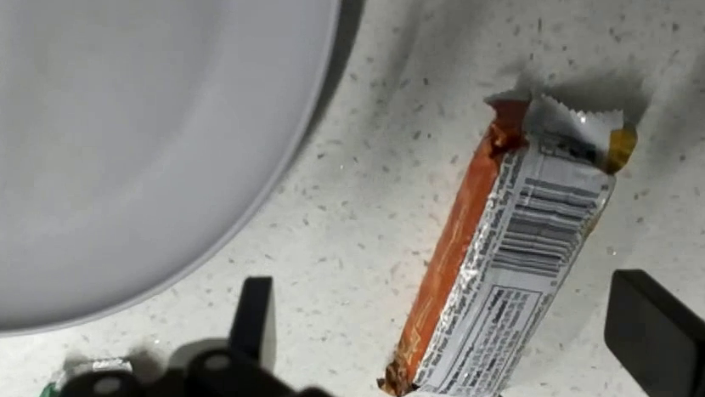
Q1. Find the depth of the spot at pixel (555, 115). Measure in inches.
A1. 7.7

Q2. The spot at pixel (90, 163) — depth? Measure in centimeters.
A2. 20.2

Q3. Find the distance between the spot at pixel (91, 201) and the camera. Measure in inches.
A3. 8.2

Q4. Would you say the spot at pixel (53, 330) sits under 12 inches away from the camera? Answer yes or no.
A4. Yes.

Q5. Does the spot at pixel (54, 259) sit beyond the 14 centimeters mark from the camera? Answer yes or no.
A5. Yes.

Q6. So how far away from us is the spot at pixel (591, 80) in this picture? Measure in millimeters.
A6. 200

